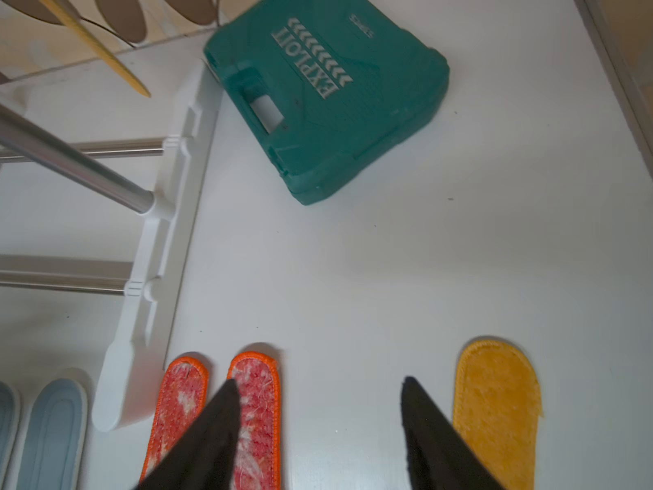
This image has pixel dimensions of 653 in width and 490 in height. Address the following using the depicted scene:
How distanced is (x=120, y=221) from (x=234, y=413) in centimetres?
35.5

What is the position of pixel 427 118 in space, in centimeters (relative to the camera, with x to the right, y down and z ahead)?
(10.6, -12.4, 29.1)

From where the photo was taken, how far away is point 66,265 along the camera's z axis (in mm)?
341

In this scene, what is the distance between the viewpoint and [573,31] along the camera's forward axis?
1.028 feet

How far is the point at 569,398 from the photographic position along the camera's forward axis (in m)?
0.225

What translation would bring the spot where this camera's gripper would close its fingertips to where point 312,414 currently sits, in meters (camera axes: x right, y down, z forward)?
(-0.011, 0.094, 0.156)

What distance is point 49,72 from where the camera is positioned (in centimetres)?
45.9

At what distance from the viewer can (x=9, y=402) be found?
0.989ft

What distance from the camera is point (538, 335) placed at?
9.45 inches

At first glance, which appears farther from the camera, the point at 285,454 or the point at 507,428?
the point at 285,454

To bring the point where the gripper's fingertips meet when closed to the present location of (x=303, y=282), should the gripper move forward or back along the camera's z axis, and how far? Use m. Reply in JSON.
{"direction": "forward", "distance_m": 0.189}

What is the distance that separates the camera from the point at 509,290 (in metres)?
0.253

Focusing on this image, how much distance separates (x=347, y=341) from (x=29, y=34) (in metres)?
0.649

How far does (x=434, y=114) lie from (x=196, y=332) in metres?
0.339

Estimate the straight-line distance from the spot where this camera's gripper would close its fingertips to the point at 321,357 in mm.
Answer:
175

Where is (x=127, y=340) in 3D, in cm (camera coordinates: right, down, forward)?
(-19.0, 8.5, 25.6)

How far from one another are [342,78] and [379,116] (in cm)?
5.9

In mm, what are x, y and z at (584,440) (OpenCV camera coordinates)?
(195, 138, 217)

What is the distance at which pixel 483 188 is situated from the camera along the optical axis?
281 millimetres

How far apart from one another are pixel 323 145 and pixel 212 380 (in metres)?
0.244

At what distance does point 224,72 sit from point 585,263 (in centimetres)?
40.3

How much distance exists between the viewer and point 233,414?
3.57 inches

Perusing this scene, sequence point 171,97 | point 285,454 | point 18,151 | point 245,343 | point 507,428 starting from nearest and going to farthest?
1. point 18,151
2. point 507,428
3. point 285,454
4. point 245,343
5. point 171,97

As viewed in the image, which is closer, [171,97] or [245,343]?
[245,343]

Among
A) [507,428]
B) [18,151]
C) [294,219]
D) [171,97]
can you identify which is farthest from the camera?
[171,97]

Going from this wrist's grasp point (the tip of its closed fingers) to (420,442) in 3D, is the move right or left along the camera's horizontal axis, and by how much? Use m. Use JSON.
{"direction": "right", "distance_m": 0.030}

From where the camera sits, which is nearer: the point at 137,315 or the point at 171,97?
the point at 137,315
